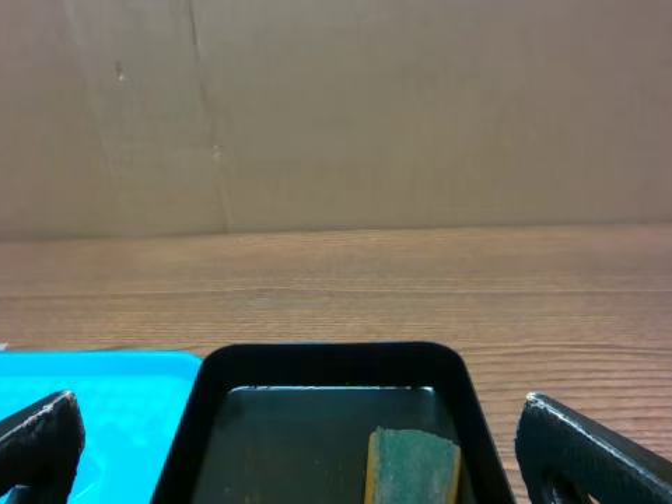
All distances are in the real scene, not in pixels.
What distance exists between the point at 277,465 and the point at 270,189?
393 millimetres

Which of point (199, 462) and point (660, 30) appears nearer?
point (199, 462)

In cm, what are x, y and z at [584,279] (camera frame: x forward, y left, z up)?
(50.0, -26.0, -2.9)

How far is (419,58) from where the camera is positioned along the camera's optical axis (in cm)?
53.6

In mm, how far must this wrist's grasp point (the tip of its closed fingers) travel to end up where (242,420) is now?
254

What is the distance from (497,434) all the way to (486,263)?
0.253 m

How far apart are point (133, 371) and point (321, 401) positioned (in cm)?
16.2

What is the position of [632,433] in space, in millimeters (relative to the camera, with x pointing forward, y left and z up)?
(320, -197, -121)

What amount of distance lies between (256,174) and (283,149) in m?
0.051

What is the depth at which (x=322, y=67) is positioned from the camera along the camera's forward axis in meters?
0.539

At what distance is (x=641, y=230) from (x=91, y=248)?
28.83 inches

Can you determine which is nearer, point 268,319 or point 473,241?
point 268,319

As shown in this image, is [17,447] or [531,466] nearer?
[17,447]

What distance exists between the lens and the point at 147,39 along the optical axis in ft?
1.704

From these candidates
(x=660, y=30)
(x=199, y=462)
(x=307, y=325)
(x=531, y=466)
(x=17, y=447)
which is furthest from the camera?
(x=660, y=30)

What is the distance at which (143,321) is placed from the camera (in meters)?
0.449

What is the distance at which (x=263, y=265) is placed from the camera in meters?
0.549

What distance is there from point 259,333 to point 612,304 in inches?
13.39

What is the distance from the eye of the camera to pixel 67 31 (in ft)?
1.682

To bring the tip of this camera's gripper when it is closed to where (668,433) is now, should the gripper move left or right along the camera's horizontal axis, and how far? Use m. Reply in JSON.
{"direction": "right", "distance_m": 0.229}

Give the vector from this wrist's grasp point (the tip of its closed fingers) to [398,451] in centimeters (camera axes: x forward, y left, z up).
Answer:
(17.4, -4.4, -8.2)

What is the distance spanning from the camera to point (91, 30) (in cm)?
51.2

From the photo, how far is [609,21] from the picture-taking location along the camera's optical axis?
520 mm

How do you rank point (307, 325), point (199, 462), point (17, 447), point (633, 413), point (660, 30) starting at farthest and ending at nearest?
point (660, 30), point (307, 325), point (633, 413), point (199, 462), point (17, 447)

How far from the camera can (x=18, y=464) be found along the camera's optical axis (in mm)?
71

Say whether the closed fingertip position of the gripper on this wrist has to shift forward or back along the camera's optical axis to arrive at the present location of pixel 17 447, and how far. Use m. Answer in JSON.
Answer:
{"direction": "back", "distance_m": 0.025}

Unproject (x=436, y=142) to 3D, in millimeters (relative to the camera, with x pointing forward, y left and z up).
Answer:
(584, -125, 138)
